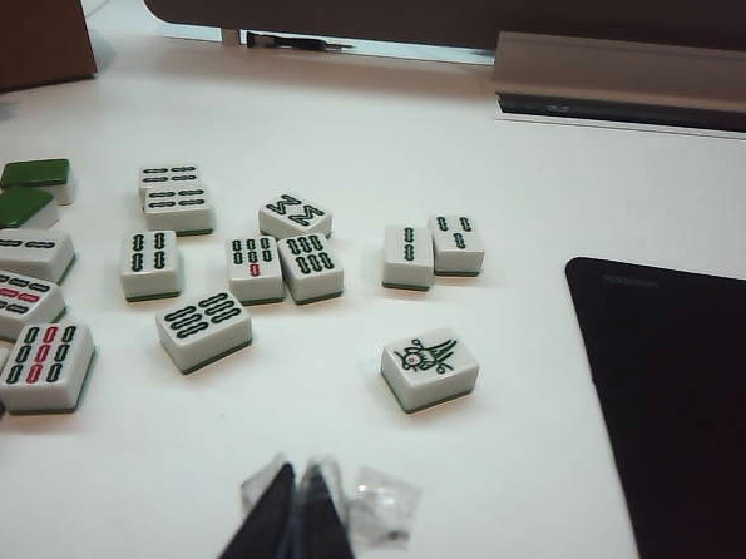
How deep is the loose tiles relative to the fingertips, in the gripper's pointing direction? No need to be exact.
18 centimetres

how far sideways is the loose tiles from the tool tip
No need to be exact.
left by 7 centimetres

